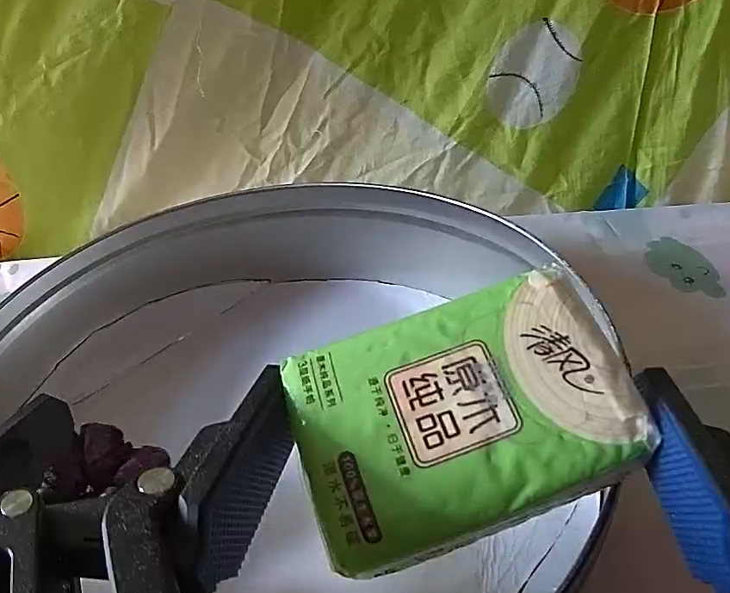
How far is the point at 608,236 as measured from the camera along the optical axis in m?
0.31

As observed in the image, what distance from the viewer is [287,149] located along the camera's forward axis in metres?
0.34

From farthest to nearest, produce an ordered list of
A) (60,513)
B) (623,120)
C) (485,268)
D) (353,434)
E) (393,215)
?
(623,120), (393,215), (485,268), (353,434), (60,513)

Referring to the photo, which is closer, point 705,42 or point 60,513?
point 60,513

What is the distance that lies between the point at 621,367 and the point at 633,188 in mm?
285

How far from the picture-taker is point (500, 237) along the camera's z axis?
22.2 cm

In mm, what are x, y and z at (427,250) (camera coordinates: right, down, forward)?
(31, -23, 264)

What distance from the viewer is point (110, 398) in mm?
245

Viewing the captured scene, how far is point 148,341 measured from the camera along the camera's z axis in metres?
0.28

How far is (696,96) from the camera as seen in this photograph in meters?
0.28

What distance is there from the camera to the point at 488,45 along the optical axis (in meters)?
0.28

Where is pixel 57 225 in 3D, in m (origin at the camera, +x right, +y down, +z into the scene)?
(-0.254, -0.048, 0.377)

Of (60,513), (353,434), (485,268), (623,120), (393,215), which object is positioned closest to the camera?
(60,513)

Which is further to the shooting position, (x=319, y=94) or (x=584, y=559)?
(x=319, y=94)

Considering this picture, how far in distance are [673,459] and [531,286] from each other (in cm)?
4.9

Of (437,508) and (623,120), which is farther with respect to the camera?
(623,120)

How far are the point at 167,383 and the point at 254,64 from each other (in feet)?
0.64

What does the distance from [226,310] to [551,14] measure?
257 mm

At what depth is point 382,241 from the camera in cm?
27.7

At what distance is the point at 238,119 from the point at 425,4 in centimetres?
14.0

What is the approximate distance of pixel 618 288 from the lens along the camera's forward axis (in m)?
0.27

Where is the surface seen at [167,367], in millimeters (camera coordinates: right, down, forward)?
(-104, 39, 262)

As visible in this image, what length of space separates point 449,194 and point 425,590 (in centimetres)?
25.6
